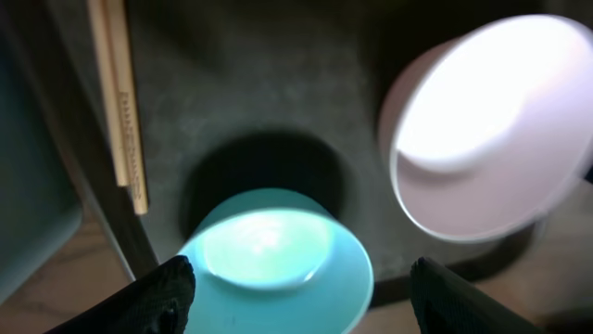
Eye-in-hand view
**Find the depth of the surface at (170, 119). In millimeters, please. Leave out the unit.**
166

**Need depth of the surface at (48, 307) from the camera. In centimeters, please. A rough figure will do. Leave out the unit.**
21

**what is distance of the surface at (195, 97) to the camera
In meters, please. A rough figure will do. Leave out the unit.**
0.16

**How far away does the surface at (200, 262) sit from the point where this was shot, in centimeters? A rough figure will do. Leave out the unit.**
20

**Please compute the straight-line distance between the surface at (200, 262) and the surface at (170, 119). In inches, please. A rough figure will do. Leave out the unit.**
4

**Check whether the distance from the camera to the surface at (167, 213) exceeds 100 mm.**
yes

